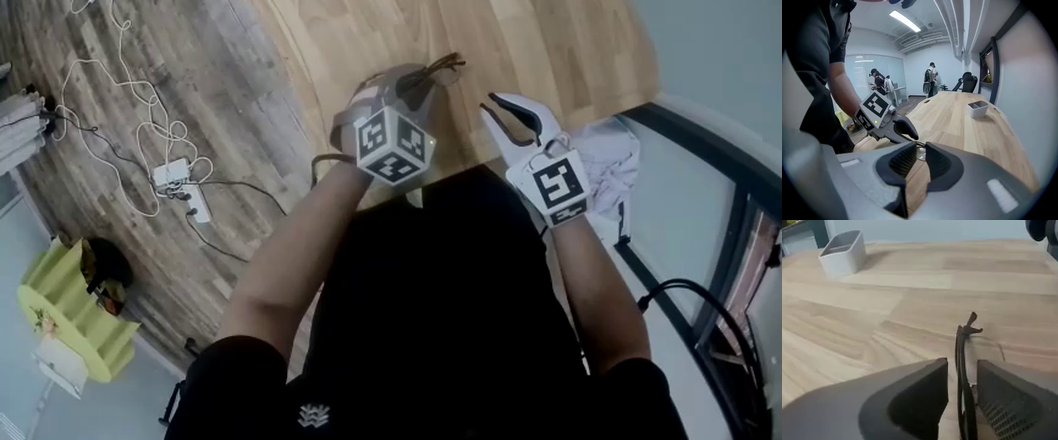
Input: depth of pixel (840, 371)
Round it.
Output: Approximately 18 centimetres
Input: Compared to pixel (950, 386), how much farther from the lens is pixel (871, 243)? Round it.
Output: Approximately 45 centimetres
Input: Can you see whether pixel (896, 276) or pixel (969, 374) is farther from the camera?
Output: Pixel (896, 276)
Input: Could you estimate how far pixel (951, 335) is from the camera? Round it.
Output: Approximately 18 centimetres
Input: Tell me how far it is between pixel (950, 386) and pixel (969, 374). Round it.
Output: Approximately 2 centimetres
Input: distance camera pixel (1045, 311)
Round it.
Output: Approximately 17 centimetres
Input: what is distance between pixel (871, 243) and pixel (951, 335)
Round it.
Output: Approximately 61 centimetres
